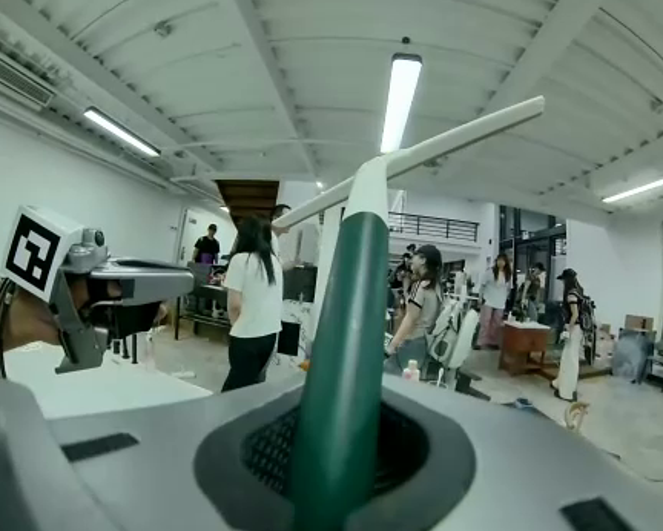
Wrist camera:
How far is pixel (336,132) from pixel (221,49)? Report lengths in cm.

152.3 cm

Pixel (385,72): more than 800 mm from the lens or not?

Yep

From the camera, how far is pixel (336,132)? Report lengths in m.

2.505 m

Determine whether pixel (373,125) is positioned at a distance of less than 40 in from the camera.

Nope

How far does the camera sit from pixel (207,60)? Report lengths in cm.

143.3 cm

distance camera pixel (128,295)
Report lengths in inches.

7.1 in

